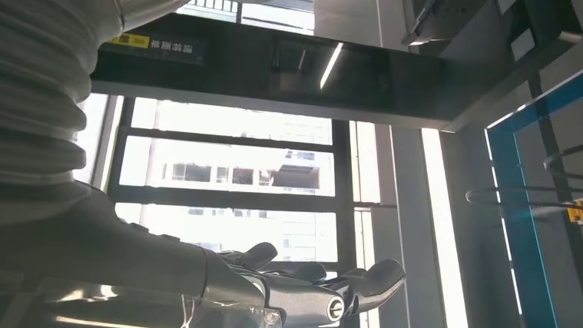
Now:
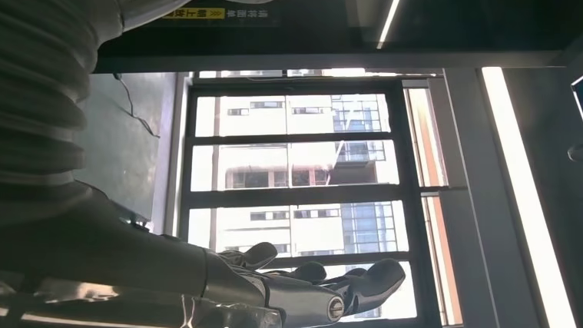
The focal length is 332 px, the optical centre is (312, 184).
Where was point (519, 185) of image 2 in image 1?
[437, 210]
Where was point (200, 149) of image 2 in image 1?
[135, 139]
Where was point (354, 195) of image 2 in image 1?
[290, 203]
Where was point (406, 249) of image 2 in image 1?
[335, 259]
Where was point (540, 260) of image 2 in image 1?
[448, 280]
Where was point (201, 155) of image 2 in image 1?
[135, 146]
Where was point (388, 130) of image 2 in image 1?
[330, 143]
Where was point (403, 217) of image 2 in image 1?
[335, 229]
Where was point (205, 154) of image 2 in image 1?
[141, 145]
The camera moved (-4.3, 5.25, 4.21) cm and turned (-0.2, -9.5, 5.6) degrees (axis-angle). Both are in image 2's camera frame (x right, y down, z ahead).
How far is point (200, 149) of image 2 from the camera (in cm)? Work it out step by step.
Match in image 1: (135, 139)
Lens distortion: small
Corrected for the turn = (135, 139) rotated by (0.2, 9.5, -5.6) degrees = (197, 155)
Disparity in y = 155 - 149 = 6 px, too small to triangulate
Depth ≈ 282.3 cm
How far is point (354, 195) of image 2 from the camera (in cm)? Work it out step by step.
Match in image 1: (290, 203)
Lens distortion: small
Corrected for the turn = (290, 203) rotated by (0.2, 9.5, -5.6) degrees = (347, 201)
Disparity in x = 347 - 354 = -7 px, too small to triangulate
Depth ≈ 271.5 cm
